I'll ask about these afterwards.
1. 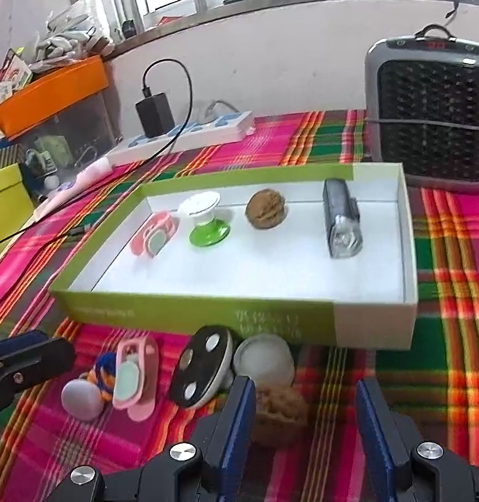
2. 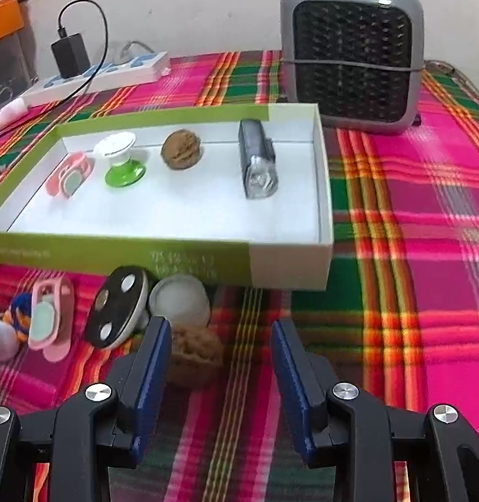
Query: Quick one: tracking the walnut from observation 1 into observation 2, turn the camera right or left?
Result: Left
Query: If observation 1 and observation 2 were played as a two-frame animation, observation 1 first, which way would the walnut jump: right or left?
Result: Left
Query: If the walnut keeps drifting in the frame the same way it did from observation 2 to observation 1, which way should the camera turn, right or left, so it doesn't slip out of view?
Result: Right
